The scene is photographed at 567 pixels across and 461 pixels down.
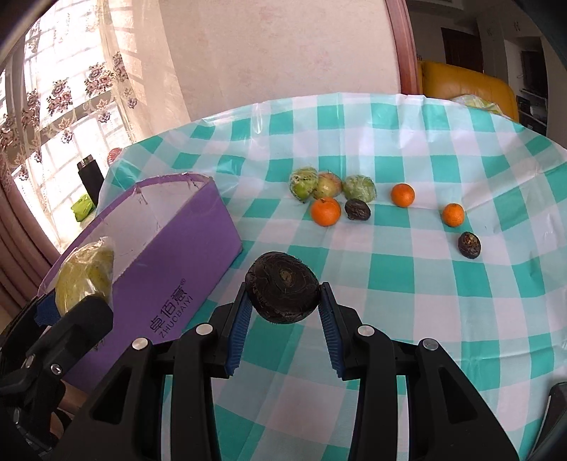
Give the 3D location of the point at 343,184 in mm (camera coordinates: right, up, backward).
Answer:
(103, 90, -369)

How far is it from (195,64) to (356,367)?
3.545 ft

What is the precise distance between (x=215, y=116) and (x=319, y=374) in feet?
2.018

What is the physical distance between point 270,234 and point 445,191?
12.53 inches

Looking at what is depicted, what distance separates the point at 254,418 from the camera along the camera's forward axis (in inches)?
5.77

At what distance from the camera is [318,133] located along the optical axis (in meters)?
0.414

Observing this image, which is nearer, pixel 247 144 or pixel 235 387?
pixel 235 387

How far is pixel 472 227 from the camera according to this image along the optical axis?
253 mm

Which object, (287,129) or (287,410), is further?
(287,129)

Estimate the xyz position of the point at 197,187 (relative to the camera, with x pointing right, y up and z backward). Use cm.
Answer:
(-13.0, 7.1, -30.3)

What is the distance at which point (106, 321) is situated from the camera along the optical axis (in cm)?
6.4

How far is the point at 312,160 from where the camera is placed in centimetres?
43.0

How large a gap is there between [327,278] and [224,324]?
0.618 feet

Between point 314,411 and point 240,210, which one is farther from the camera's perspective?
point 240,210

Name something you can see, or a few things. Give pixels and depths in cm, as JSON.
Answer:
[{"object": "teal-and-white checked tablecloth", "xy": [443, 301], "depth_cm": 19.0}]

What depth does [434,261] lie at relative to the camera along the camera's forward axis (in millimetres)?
232

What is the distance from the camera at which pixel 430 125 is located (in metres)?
0.322

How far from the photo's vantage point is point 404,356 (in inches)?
2.59
